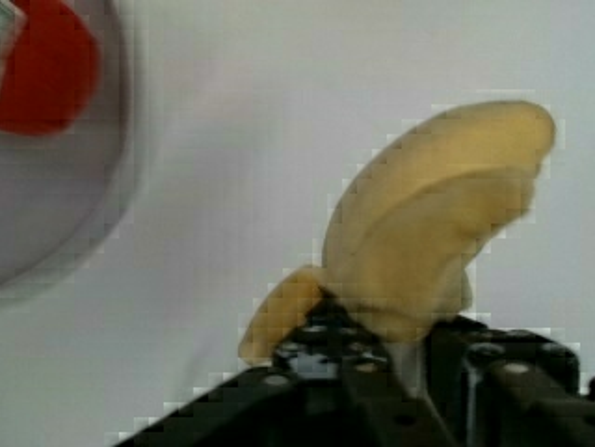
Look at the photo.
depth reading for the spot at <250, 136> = 33.1 centimeters
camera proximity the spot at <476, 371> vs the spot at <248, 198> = the spot at <476, 371>
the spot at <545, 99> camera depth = 32.7 centimeters
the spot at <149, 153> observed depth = 33.5 centimeters
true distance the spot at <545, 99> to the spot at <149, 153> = 22.7 centimeters
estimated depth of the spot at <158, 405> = 32.7 centimeters
